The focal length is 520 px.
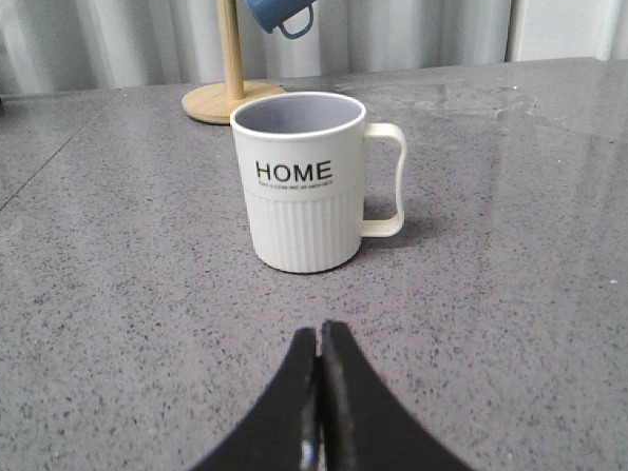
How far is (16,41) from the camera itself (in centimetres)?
69.3

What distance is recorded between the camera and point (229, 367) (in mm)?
273

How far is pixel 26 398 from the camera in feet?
0.860

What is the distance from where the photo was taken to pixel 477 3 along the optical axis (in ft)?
2.335

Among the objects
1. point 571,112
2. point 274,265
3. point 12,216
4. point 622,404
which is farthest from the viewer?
point 571,112

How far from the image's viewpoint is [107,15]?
0.686 metres

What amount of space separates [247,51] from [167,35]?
11.2 cm

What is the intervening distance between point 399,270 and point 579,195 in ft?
0.576

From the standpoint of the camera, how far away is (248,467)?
6.5cm

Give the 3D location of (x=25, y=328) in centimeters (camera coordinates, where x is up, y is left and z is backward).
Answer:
(-5.4, 16.7, -30.8)

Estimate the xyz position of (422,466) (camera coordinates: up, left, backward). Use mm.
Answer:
(-28, -13, -64)

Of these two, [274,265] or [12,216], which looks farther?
[12,216]

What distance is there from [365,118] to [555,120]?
1.073 ft

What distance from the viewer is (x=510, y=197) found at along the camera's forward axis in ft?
1.337

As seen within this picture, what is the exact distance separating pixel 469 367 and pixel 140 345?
17.5 cm

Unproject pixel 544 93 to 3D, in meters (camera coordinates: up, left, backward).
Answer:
(0.170, -0.274, -0.619)

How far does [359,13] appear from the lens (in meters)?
0.715

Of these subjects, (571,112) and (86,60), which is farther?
(86,60)

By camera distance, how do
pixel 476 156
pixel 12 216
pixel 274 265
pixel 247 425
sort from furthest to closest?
pixel 476 156 > pixel 12 216 > pixel 274 265 > pixel 247 425

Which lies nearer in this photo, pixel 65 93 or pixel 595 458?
pixel 595 458

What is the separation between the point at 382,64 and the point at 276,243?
51.1cm

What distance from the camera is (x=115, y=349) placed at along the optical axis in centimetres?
28.8
